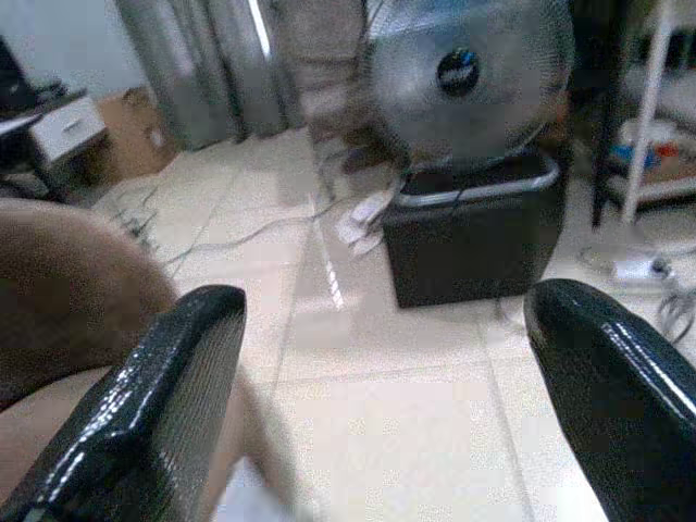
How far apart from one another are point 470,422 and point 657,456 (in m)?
0.941

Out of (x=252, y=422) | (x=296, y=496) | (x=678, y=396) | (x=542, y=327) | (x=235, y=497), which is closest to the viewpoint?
(x=678, y=396)

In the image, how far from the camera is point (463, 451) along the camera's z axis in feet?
2.897

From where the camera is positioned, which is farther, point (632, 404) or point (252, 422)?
point (252, 422)

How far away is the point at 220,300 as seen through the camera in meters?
0.090

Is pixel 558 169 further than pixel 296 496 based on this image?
Yes

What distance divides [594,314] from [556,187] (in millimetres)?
1116

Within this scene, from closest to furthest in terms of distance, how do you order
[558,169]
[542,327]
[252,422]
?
[542,327], [252,422], [558,169]

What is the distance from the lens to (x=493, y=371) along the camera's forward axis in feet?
3.310

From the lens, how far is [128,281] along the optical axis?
0.746 m

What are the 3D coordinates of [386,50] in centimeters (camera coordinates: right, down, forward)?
(7.9, -44.8, 94.3)

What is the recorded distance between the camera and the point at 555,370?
0.088 metres

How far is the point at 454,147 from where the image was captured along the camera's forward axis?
3.351 feet

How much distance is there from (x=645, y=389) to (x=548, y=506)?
2.890ft

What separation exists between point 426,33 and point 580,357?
3.168 feet

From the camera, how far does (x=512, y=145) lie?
102.4 centimetres

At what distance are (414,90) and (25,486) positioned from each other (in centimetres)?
100.1

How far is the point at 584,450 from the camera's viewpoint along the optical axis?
0.260 feet

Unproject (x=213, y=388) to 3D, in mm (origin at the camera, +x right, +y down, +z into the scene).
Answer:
(-25, 23, 82)

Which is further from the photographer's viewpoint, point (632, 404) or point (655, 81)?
point (655, 81)

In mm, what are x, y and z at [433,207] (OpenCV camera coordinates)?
(196, -128, 1045)

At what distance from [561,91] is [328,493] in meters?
0.944

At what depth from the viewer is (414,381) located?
3.396ft
